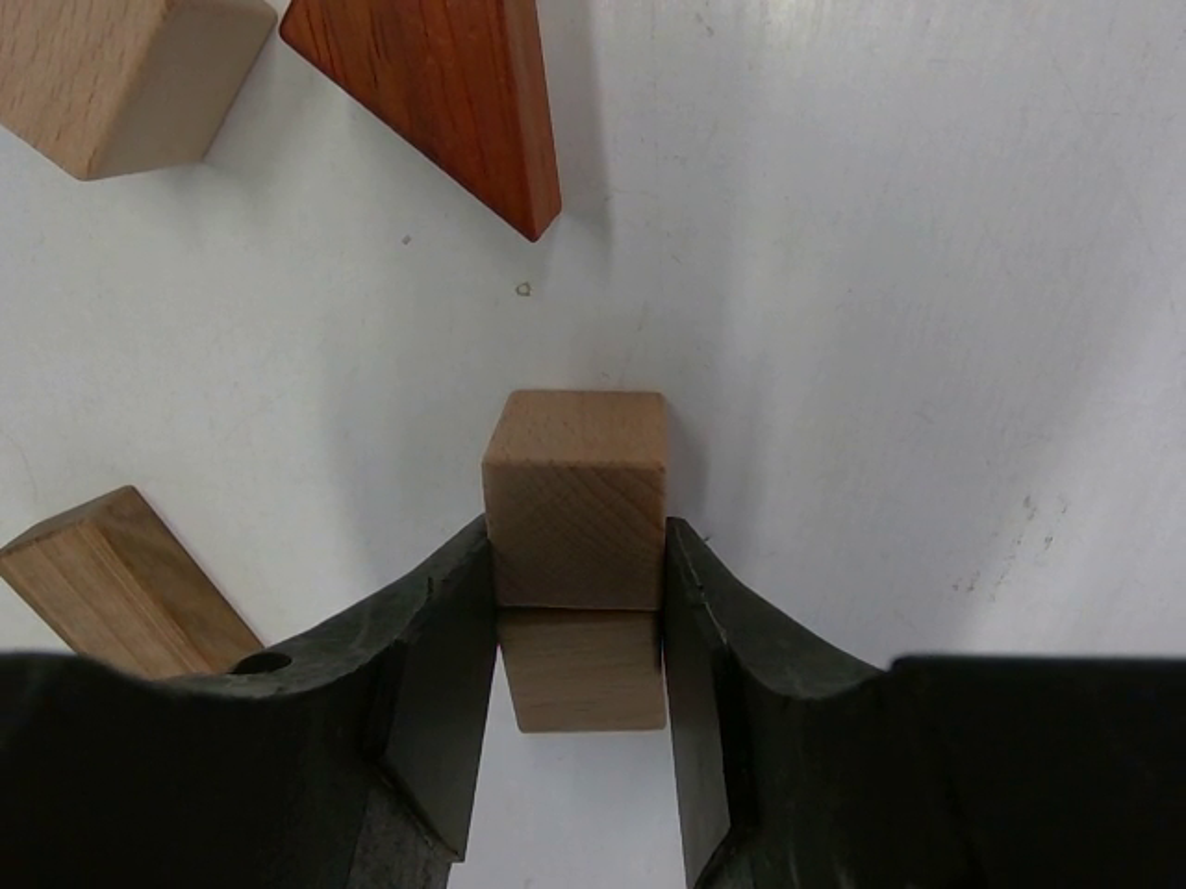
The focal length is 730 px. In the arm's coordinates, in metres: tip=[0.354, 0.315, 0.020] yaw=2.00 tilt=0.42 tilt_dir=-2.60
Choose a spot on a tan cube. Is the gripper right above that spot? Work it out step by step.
Tan cube: at (575, 467)
Spot straight below the gripper: (581, 531)
Offset right in the picture ≈ 0.002 m
Offset up in the picture ≈ 0.028 m
Picture right, in the arm's axes = (cos(yaw), sin(yaw)) = (cos(2.00), sin(2.00)) = (-0.416, 0.909)
Picture up, in the arm's axes = (-sin(yaw), cos(yaw)) = (-0.909, -0.416)
Move = offset right * picture right + offset up * picture up = 0.002 * (-0.416, 0.909) + 0.028 * (-0.909, -0.416) = (-0.026, -0.010) m
Target = tip + move = (0.354, 0.315) + (-0.026, -0.010) = (0.328, 0.305) m
Distance to move = sqrt((-0.026)^2 + (-0.010)^2) = 0.028 m
Lined up (within 0.02 m)? 0.028 >= 0.02, so no
